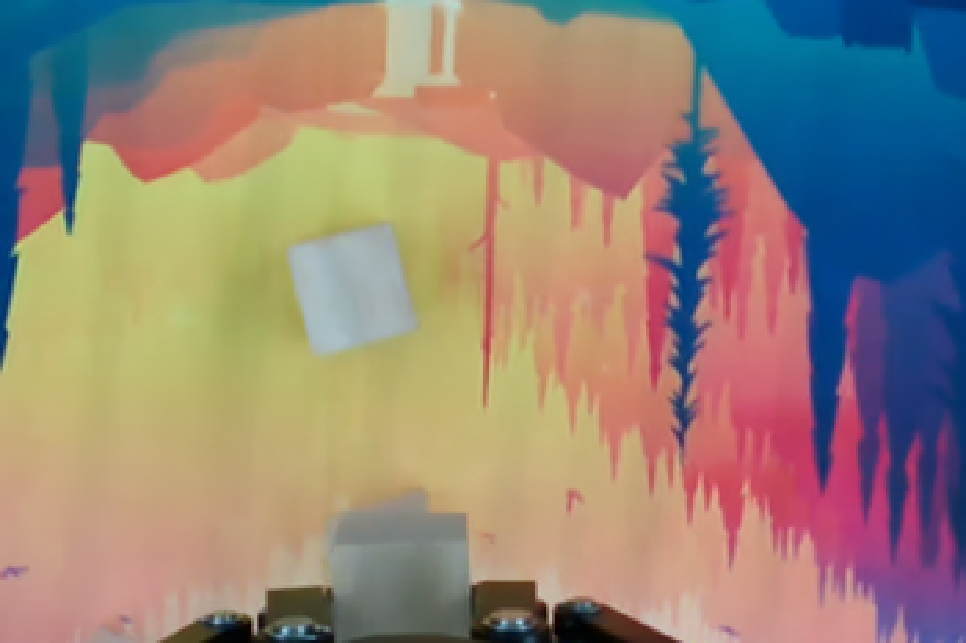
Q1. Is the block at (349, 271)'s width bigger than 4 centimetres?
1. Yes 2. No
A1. 2

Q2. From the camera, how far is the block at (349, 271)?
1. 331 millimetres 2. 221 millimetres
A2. 1

